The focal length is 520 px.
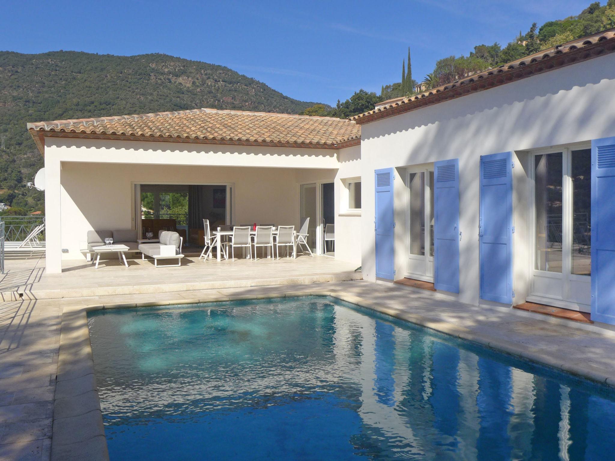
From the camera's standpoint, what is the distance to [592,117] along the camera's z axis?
5762 millimetres

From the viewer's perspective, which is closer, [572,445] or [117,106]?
[572,445]

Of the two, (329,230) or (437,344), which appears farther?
(329,230)

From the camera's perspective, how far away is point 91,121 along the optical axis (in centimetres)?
1175

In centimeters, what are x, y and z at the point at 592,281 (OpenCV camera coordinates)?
(321, 57, 585)

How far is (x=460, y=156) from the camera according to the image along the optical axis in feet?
25.6

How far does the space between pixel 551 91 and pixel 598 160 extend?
1.10 metres

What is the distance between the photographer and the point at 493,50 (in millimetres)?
54344

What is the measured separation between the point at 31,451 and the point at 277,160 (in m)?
10.3

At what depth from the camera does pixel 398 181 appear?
31.2ft

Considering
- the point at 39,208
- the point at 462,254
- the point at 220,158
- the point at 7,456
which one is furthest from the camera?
the point at 39,208

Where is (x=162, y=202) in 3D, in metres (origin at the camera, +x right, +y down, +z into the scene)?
(-5.78, -1.13, 20.59)

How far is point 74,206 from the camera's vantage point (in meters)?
14.2

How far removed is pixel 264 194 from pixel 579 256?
1113 cm

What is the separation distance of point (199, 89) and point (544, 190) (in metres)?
35.0

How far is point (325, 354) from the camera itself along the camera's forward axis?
230 inches

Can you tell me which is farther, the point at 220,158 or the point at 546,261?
the point at 220,158

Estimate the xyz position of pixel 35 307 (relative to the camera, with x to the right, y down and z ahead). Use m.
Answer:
(-4.12, 1.17, 7.85)

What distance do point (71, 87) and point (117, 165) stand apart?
22666 mm

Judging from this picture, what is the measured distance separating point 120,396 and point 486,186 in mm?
5379

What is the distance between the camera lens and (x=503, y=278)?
703 centimetres

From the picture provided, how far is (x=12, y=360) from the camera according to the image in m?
5.08

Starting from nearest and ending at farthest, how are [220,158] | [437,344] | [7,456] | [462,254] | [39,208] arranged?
[7,456]
[437,344]
[462,254]
[220,158]
[39,208]
